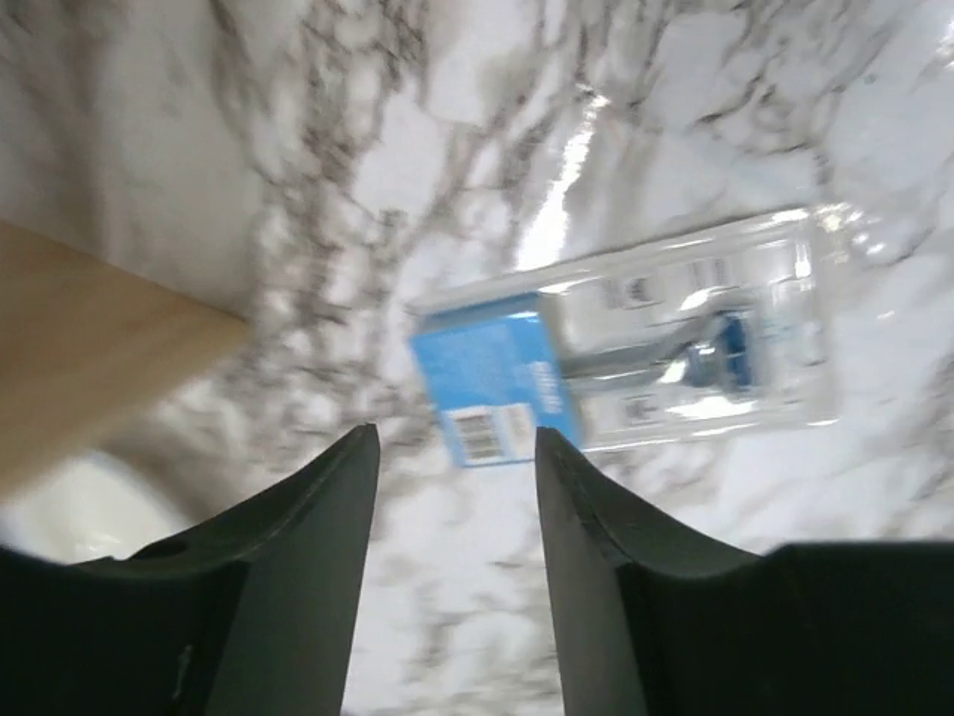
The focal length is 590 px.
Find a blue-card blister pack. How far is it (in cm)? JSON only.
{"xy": [693, 334], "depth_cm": 27.2}
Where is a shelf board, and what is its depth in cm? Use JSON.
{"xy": [97, 342], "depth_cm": 29.1}
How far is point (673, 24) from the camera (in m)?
0.221
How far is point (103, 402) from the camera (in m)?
0.261
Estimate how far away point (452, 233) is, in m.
0.284
